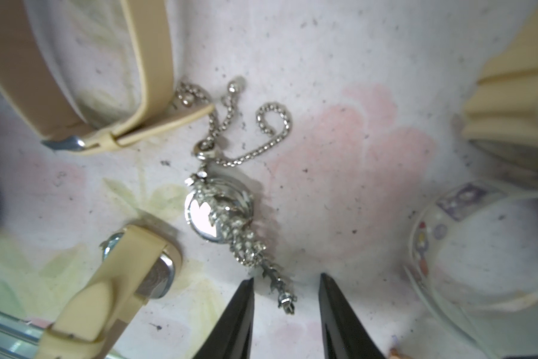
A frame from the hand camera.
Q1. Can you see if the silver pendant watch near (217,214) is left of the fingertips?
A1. Yes.

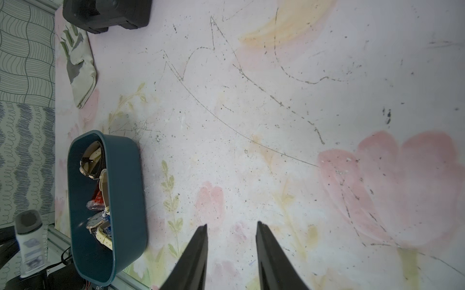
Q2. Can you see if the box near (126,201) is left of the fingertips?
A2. Yes.

